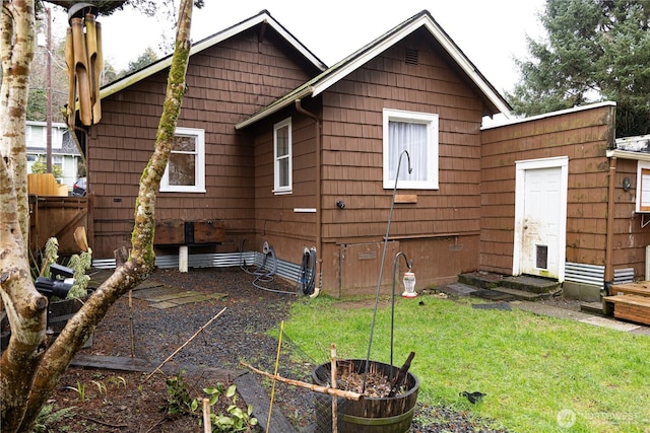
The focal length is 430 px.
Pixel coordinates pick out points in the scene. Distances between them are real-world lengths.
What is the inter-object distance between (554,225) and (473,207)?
1.58m

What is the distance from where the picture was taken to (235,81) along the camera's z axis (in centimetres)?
941

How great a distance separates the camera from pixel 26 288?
165cm

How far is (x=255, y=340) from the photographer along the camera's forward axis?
4.51m

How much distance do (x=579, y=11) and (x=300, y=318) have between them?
18094 millimetres

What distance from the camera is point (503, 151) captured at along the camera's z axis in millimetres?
7906

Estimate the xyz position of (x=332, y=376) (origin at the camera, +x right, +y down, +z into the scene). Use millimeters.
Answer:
(38, 803, 2154)

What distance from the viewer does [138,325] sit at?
4.99m

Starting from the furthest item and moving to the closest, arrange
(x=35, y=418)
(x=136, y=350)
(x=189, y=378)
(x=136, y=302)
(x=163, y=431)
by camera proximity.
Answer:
1. (x=136, y=302)
2. (x=136, y=350)
3. (x=189, y=378)
4. (x=163, y=431)
5. (x=35, y=418)

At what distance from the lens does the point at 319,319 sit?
5.48m

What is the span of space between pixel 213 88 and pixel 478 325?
7.09 m

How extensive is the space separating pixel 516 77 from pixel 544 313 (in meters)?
17.6

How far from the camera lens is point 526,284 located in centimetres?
691

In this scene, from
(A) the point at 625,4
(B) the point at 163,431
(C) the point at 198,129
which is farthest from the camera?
(A) the point at 625,4

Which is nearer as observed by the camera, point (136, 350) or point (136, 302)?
point (136, 350)

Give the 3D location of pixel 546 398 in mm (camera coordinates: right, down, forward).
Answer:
(1687, 1382, 3273)

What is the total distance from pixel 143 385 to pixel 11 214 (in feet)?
5.69

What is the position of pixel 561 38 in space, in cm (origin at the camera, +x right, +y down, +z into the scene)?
(969, -733, 1766)

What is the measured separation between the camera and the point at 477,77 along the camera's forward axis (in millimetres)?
7801

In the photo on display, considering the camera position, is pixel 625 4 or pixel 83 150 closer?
pixel 83 150

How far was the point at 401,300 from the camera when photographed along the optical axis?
675 centimetres

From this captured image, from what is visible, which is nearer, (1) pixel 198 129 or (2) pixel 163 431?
(2) pixel 163 431

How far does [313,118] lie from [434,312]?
346cm
